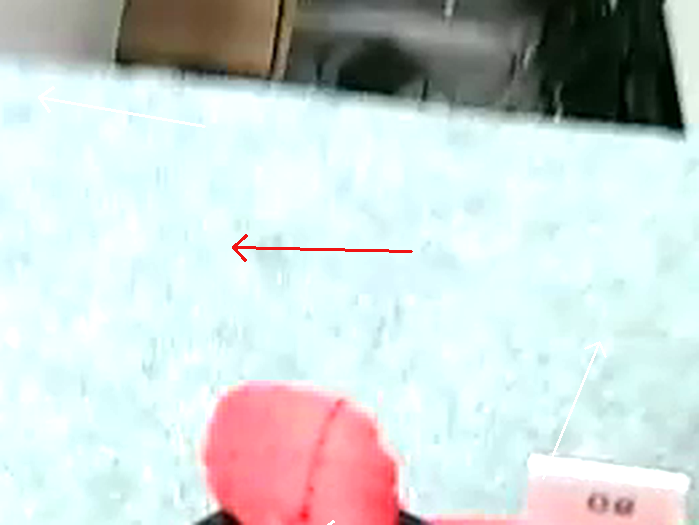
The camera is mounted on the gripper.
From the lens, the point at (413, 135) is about 48.2 cm away.
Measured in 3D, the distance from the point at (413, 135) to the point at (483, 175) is 3.3 cm.
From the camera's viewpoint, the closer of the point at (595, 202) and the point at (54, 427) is the point at (54, 427).
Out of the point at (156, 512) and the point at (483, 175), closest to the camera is the point at (156, 512).
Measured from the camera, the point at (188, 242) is 44.8 cm away.
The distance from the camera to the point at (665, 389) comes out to 42.5 cm.
